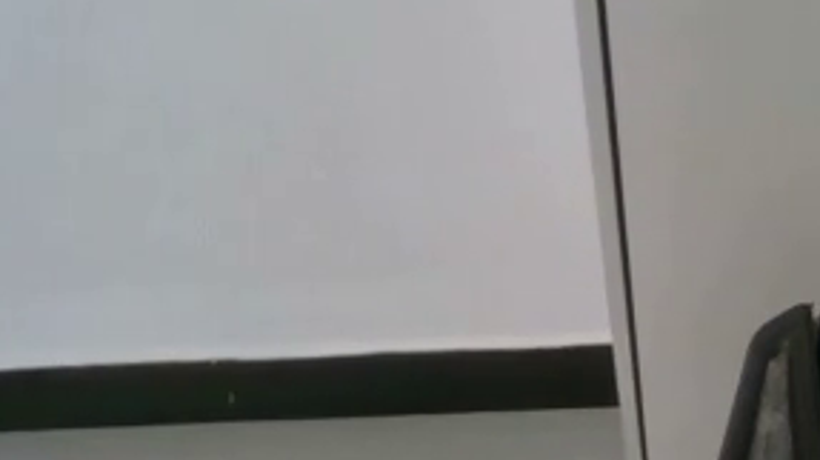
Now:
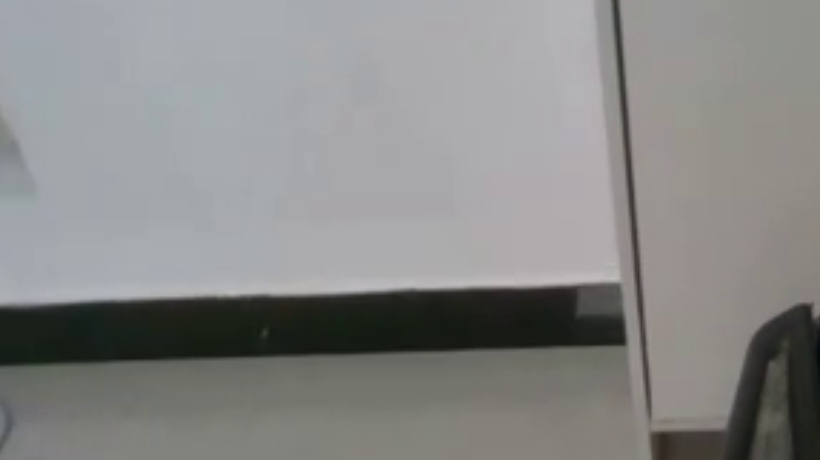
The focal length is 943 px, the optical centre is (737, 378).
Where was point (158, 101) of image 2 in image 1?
[104, 156]
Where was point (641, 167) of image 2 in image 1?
[634, 262]
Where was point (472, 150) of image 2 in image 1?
[452, 206]
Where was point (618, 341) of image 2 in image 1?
[611, 401]
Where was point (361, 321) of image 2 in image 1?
[334, 386]
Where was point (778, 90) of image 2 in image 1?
[795, 176]
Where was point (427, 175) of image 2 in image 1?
[402, 233]
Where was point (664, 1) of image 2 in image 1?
[660, 79]
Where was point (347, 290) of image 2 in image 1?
[318, 353]
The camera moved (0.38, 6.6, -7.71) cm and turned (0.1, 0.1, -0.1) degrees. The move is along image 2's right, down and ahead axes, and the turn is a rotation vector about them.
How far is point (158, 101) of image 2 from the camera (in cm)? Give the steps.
Match in image 1: (104, 156)
Lens distortion: small
Corrected for the turn = (104, 156) rotated by (-0.1, -0.1, 0.1) degrees = (102, 156)
Parallax in x = 102 − 158 = -56 px
Pixels from centre = 102 − 737 = -635 px
Depth = (focal length × move right − pixels from centre × move ahead) / parallax = (943 × 0.38 − (-635) × (-7.71)) / (-56) = (358.34 − 4895.85) / (-56) = -4537.51 / (-56) = 81.0 cm
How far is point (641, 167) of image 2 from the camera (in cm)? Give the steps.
Match in image 1: (634, 262)
Lens distortion: small
Corrected for the turn = (634, 262) rotated by (-0.1, -0.1, 0.1) degrees = (633, 263)
Parallax in y = 263 − 167 = 96 px
Pixels from centre = 263 − 378 = -115 px
Depth = (focal length × move down − pixels from centre × move ahead) / parallax = (943 × 6.6 − (-115) × (-7.71)) / 96 = (6223.8 − 886.65) / 96 = 5337.15 / 96 = 55.6 cm
